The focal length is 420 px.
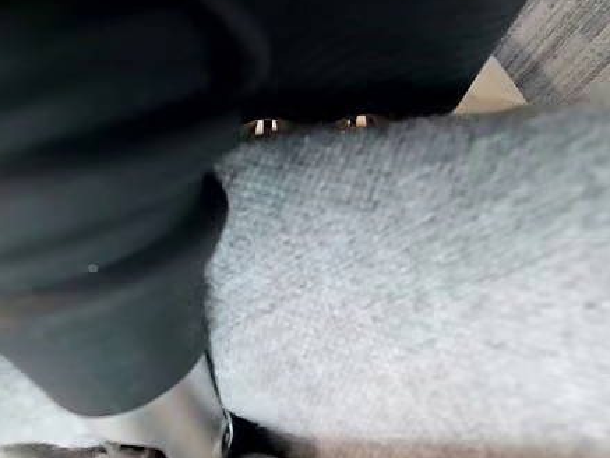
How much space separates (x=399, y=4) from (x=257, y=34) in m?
0.023

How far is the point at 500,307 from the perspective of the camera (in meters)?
0.068

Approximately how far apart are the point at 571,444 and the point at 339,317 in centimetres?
4.1

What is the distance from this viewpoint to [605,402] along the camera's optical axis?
6.4 centimetres

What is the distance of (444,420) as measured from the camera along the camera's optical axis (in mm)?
72

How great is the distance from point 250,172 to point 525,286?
47mm

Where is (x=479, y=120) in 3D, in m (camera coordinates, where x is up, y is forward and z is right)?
(0.017, 0.075, 0.028)

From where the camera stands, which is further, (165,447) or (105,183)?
(165,447)

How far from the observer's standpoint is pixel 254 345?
0.230 feet

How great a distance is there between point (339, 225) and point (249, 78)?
0.027 metres

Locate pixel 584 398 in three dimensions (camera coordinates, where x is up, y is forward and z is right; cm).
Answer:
(-2.6, 6.5, 4.2)

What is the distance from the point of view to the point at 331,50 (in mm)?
75

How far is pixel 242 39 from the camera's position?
62 mm

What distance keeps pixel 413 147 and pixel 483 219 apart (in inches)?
0.65

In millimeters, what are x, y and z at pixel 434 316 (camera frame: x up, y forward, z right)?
(-15, 71, 21)

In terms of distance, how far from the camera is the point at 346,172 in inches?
2.95

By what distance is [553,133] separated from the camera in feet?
0.227

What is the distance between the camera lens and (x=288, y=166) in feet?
0.245

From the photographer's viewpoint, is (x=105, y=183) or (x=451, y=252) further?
(x=451, y=252)

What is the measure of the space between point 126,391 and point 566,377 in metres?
0.070
